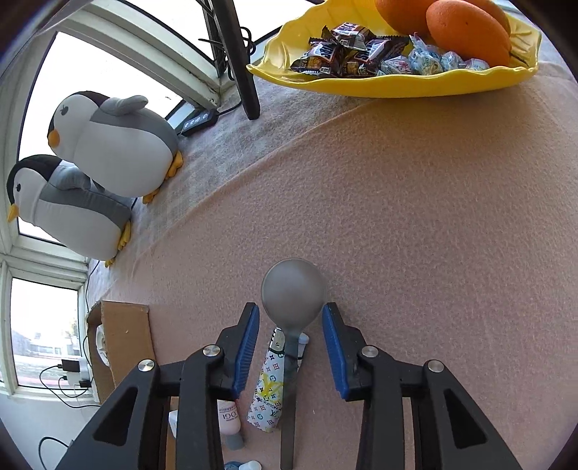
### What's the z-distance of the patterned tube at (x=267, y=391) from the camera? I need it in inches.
4.8 in

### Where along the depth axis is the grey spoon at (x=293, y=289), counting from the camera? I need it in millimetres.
120 mm

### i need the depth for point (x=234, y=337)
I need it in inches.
3.4 in

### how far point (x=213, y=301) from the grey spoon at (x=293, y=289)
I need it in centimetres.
8.7 cm

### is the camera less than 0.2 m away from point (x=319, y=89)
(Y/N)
Y

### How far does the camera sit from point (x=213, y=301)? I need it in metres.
0.173 m

